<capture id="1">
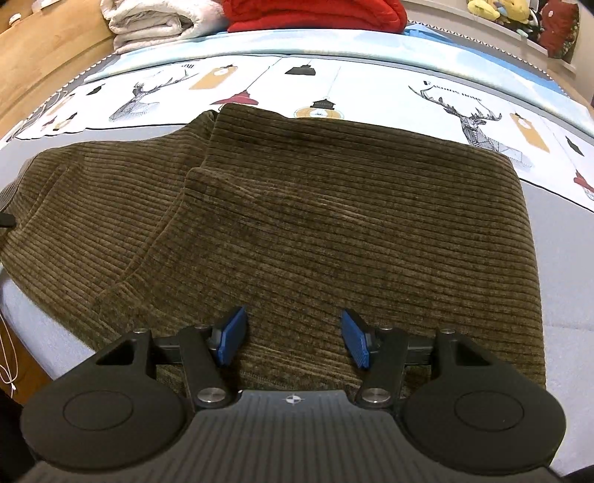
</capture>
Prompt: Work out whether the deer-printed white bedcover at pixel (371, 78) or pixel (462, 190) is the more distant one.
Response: the deer-printed white bedcover at pixel (371, 78)

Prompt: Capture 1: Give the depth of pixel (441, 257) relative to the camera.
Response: roughly 17.4 cm

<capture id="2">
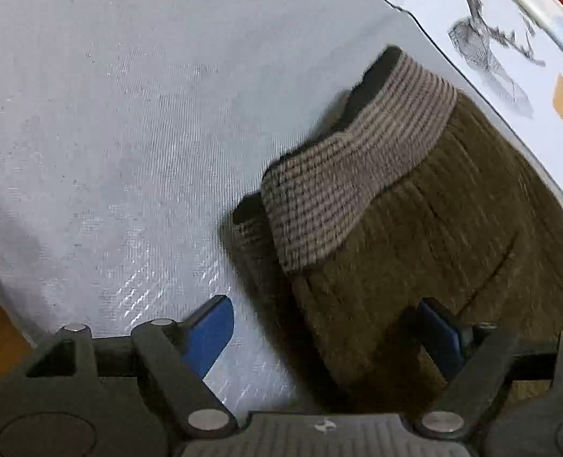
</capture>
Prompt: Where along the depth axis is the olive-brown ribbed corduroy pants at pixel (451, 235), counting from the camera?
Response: roughly 17.4 cm

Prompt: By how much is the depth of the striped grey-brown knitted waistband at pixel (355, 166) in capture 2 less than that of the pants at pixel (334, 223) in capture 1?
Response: 4.0 cm

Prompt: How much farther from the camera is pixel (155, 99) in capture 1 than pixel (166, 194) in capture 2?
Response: 24.9 cm

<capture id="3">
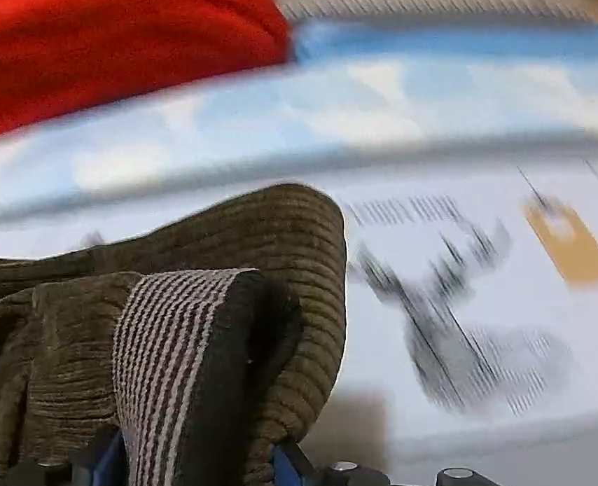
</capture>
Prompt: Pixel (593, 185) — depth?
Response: roughly 51.1 cm

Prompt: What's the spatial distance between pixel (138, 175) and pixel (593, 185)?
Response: roughly 51.9 cm

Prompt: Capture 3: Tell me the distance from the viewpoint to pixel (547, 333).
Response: roughly 35.8 cm

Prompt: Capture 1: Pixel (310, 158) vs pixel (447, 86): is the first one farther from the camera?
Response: no

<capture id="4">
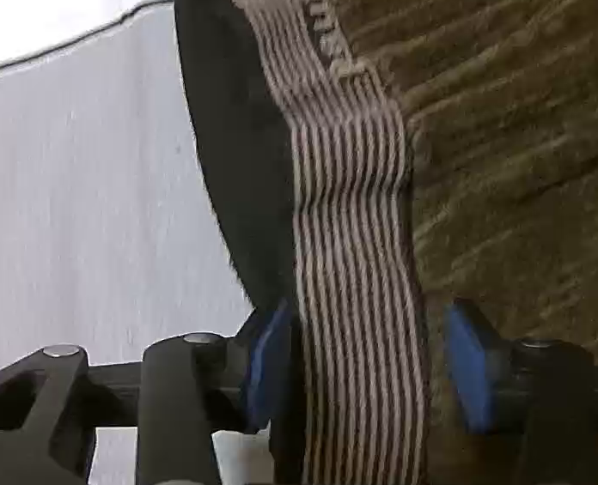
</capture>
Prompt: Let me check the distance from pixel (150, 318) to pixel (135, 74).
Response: roughly 11.1 cm

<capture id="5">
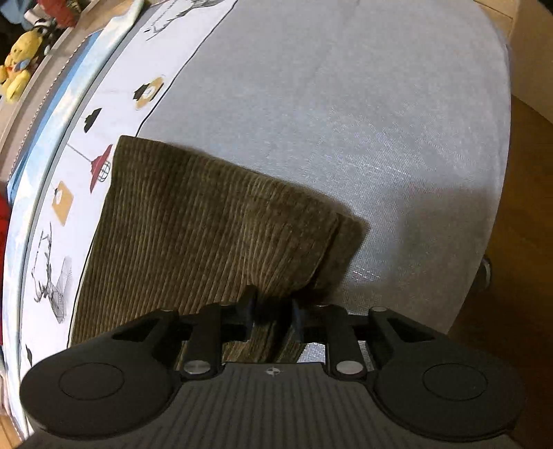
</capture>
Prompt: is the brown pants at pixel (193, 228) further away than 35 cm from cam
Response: no

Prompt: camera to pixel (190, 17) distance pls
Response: roughly 30.9 cm

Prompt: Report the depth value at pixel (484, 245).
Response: roughly 12.5 cm

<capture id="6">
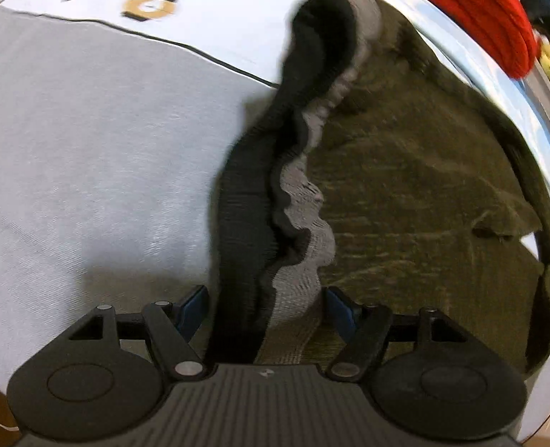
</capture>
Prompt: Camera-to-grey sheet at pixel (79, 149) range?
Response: roughly 17.3 cm

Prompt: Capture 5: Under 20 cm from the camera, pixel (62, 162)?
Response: no

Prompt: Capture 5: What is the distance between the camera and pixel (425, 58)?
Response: roughly 15.7 cm

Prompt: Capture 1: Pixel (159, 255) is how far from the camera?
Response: roughly 19.2 cm

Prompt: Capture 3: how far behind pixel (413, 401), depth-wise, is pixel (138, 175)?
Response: roughly 27.1 cm

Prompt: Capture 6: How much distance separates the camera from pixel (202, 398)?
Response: roughly 4.8 cm

